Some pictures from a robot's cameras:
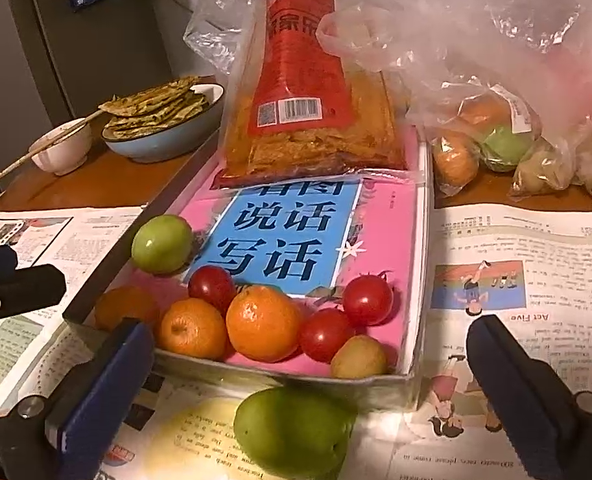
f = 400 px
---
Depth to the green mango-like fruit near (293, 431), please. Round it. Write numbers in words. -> fifteen centimetres
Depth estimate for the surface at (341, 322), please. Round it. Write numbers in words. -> twenty centimetres
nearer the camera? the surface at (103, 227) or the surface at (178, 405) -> the surface at (178, 405)
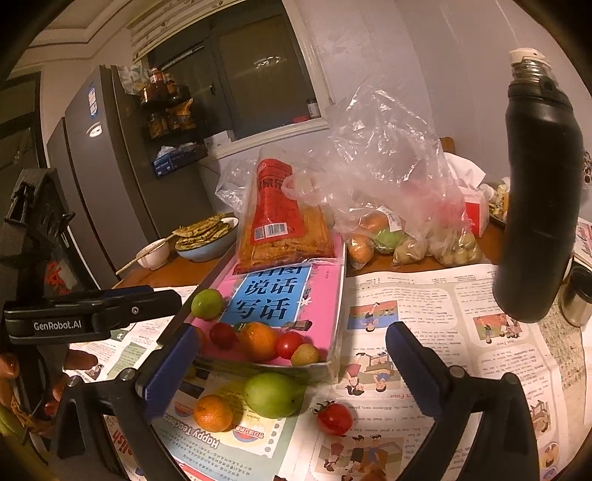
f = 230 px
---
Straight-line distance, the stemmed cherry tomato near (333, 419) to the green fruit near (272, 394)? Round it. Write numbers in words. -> five centimetres
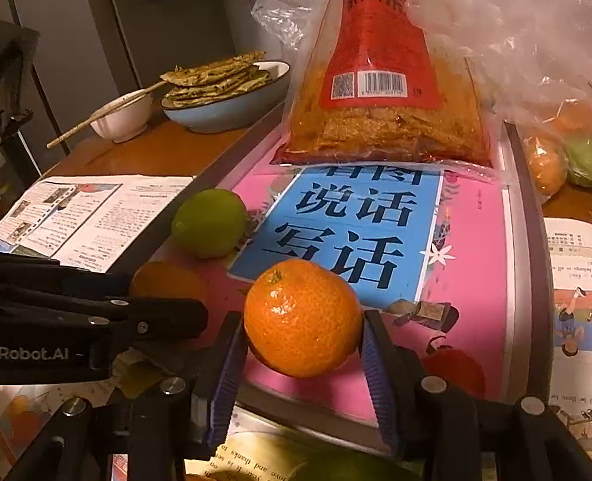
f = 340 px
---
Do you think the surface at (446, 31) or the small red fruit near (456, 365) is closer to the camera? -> the small red fruit near (456, 365)
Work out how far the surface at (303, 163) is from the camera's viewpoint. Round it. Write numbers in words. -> twenty-eight centimetres
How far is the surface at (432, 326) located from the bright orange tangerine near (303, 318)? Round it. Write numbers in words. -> eight centimetres
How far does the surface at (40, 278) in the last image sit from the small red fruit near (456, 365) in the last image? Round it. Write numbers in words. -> nineteen centimetres
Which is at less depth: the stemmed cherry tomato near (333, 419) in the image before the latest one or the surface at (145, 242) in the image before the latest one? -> the stemmed cherry tomato near (333, 419) in the image before the latest one
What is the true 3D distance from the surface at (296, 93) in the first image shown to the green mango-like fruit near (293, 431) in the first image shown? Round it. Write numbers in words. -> twenty-seven centimetres
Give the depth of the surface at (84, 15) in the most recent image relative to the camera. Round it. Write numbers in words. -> sixty-three centimetres
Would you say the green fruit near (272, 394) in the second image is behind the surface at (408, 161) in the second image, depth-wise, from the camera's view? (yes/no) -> no
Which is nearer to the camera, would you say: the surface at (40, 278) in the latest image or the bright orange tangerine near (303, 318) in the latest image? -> the bright orange tangerine near (303, 318) in the latest image
